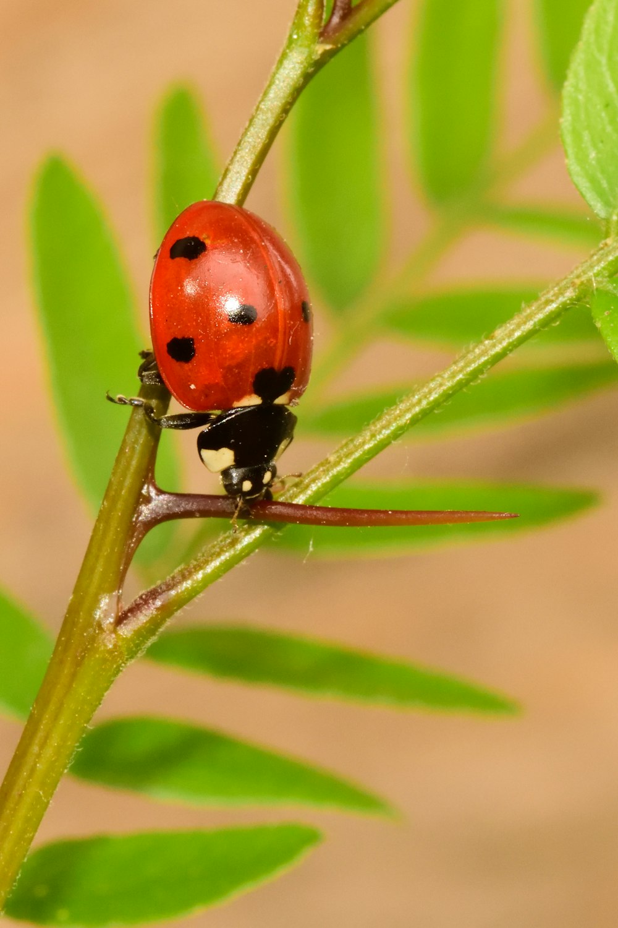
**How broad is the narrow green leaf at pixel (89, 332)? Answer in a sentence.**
For the narrow green leaf at pixel (89, 332), the width is 3 millimeters.

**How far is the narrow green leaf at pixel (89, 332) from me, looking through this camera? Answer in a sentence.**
The distance from the camera to the narrow green leaf at pixel (89, 332) is 49 millimeters.

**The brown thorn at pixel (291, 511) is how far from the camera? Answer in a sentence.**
The scene depth at the brown thorn at pixel (291, 511) is 35 millimeters.

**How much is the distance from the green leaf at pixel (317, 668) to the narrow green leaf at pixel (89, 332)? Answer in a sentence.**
A straight line from the green leaf at pixel (317, 668) to the narrow green leaf at pixel (89, 332) would be 13 millimeters long.

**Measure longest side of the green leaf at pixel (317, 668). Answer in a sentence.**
The longest visible dimension of the green leaf at pixel (317, 668) is 11 millimeters.

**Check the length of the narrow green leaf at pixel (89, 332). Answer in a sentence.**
Measured end to end, the narrow green leaf at pixel (89, 332) is approximately 13 millimeters.

